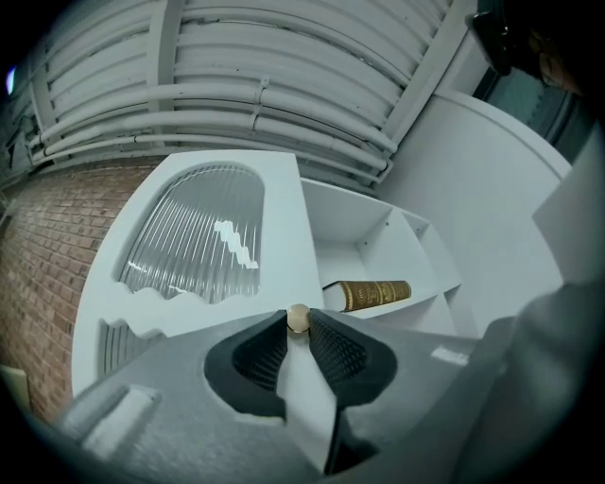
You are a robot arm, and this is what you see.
Prompt: Which is nearer in depth, point [389, 195] or point [404, 240]?
Response: point [404, 240]

Prompt: For this image, is the camera closer to point [293, 227] or not, when compared with point [365, 272]? (Y/N)
Response: Y

Prompt: What's the z-distance of point [217, 162] from the camera?
Response: 21.6 centimetres

